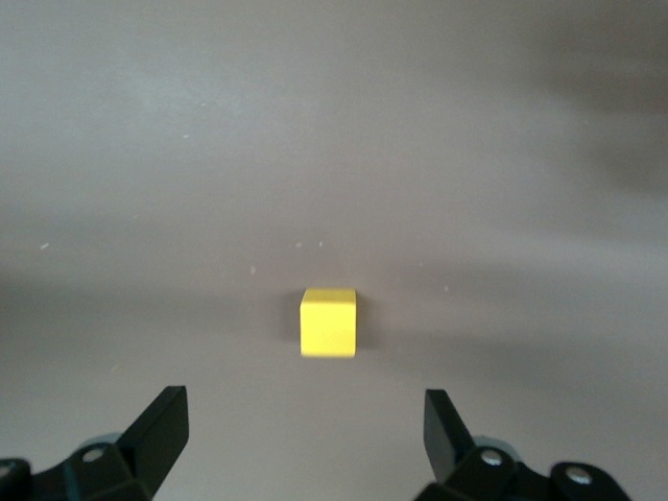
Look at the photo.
> The yellow block: still ahead of the fingertips after they advance 10 cm in the direction they face? Yes or no?
yes
> Where is the yellow block left-right relative to the gripper fingers, and how far?
0.5 cm right
